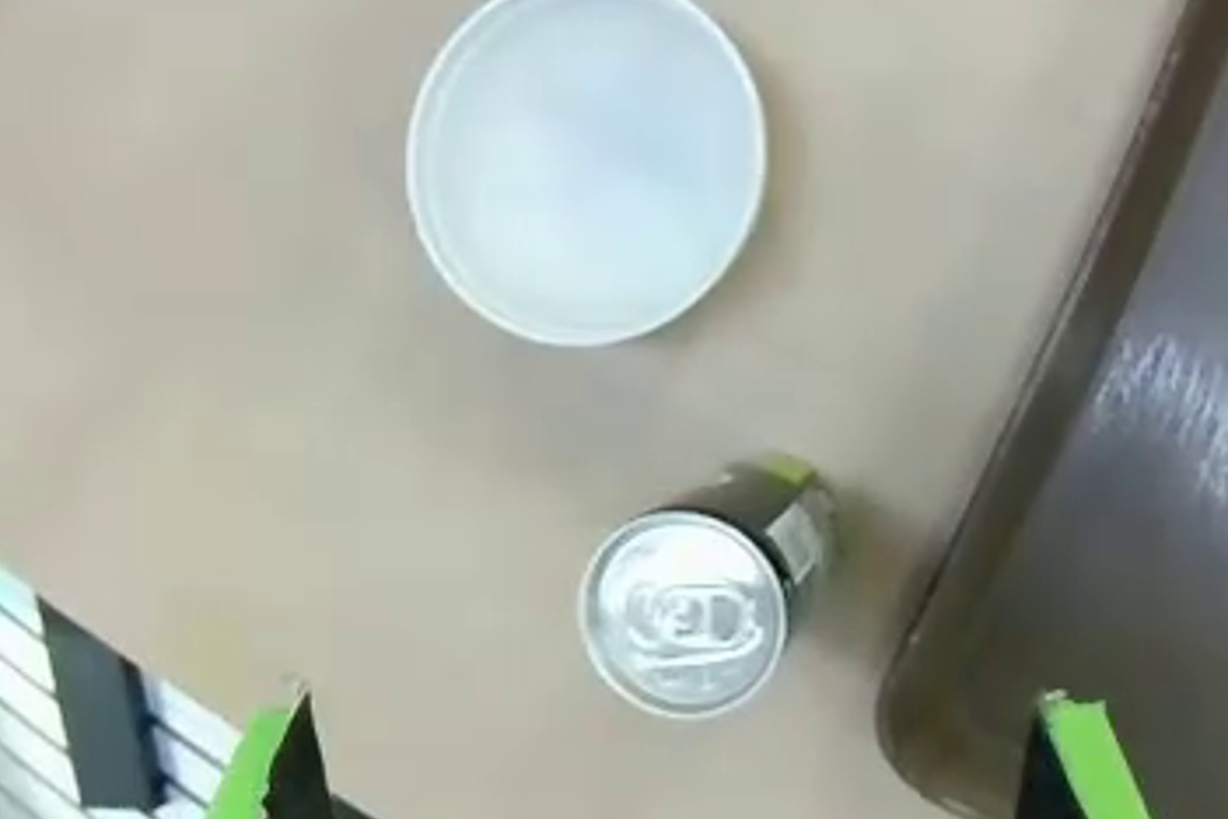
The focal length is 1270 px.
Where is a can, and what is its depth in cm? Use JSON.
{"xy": [697, 593], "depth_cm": 29.9}
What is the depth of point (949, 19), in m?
0.384
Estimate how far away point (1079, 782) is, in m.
0.116
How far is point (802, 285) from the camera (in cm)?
40.4
